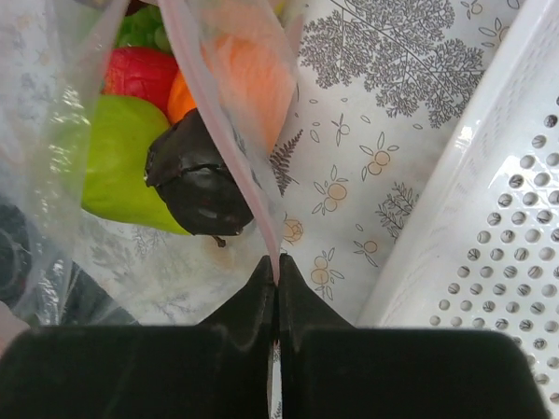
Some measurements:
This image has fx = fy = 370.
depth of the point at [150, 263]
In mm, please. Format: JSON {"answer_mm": 317}
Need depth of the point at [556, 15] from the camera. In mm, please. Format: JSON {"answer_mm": 146}
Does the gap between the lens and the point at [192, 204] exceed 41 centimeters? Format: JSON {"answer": false}
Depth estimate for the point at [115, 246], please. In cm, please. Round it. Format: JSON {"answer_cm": 33}
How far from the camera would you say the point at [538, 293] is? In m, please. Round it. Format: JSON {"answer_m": 0.20}
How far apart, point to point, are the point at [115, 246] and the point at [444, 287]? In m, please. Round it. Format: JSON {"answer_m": 0.27}
